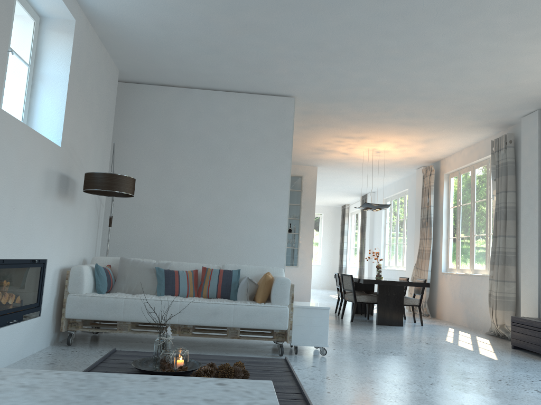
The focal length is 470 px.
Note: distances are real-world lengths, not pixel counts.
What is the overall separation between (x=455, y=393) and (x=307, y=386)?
3.72 ft

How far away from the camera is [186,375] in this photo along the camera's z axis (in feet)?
9.25

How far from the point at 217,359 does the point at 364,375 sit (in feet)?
4.65

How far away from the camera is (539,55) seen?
489 cm

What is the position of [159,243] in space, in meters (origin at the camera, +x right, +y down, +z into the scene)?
(-1.46, 0.47, 6.17)

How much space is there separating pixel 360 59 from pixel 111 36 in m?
2.74

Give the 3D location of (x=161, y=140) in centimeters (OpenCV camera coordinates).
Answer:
(-147, -92, 633)

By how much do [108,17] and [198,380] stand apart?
4564mm

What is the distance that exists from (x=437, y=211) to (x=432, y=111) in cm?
344

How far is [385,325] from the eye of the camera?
299 inches

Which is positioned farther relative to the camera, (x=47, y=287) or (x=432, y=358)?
(x=432, y=358)

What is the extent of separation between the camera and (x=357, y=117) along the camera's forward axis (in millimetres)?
7315

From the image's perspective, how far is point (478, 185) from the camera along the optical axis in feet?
27.4

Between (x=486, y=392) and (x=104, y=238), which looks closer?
(x=486, y=392)

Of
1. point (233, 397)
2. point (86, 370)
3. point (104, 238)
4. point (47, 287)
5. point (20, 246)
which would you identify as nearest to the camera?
point (233, 397)

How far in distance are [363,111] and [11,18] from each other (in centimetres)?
491

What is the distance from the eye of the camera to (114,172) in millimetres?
6230

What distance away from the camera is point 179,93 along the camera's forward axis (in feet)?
21.0

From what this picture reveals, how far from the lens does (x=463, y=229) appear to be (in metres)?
8.79

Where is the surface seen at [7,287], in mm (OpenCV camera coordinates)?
(-1962, 588, 3490)

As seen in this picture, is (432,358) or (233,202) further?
(233,202)

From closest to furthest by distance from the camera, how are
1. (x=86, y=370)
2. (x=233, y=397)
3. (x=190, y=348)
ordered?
1. (x=233, y=397)
2. (x=86, y=370)
3. (x=190, y=348)

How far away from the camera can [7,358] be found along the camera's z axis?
11.6 ft
